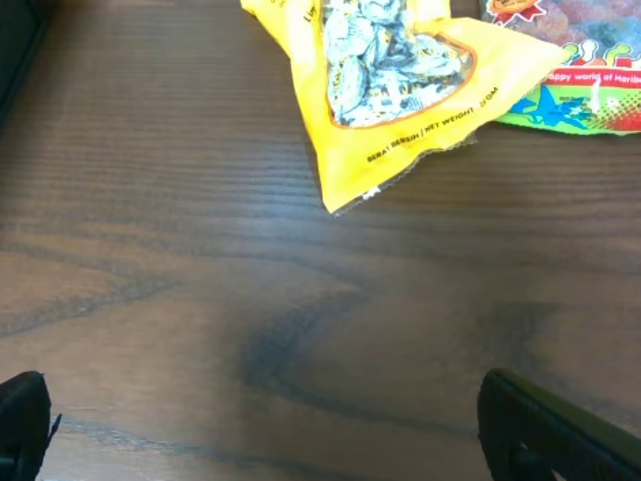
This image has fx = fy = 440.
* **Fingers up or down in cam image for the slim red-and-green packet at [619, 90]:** up
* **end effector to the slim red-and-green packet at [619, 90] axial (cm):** 14.0
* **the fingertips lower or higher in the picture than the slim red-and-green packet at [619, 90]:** lower
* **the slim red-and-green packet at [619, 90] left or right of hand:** right
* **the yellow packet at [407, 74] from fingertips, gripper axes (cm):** right 6.3, up 5.9, forward 12.8
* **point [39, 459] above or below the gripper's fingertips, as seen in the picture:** below
